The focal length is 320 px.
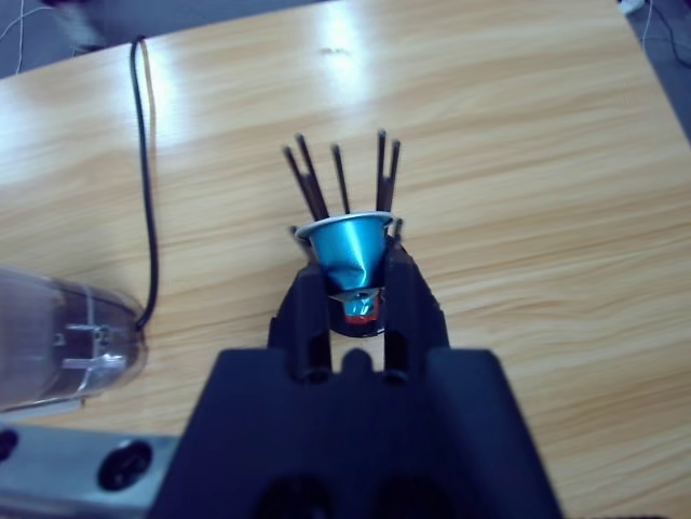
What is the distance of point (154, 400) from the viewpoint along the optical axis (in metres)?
0.30

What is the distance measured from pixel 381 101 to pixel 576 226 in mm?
250

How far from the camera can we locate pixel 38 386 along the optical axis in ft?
0.68

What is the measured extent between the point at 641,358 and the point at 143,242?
20.15 inches

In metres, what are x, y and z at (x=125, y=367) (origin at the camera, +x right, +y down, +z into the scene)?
(-0.205, 0.082, 0.286)

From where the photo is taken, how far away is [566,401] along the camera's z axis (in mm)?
297

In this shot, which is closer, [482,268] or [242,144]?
[482,268]

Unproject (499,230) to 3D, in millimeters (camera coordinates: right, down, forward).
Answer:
(150, -46, 332)

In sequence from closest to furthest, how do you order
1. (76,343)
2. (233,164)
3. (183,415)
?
(76,343)
(183,415)
(233,164)

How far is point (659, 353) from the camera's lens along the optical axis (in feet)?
1.00

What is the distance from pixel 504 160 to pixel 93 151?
0.46 meters

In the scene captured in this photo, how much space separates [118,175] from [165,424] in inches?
10.57

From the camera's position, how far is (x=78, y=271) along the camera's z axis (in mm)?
330

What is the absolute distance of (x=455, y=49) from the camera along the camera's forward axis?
37.7cm

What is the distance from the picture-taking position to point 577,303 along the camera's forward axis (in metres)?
0.32

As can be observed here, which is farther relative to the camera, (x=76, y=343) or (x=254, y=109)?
(x=254, y=109)

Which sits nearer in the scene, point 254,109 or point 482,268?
point 482,268

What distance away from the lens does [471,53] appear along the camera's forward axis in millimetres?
376

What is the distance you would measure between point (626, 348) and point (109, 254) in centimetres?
52.7

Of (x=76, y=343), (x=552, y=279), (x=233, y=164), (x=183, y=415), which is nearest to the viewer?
(x=76, y=343)

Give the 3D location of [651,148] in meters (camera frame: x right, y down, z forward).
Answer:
(0.332, -0.141, 0.349)

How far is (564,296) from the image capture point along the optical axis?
1.040 feet

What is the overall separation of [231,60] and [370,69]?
0.17m
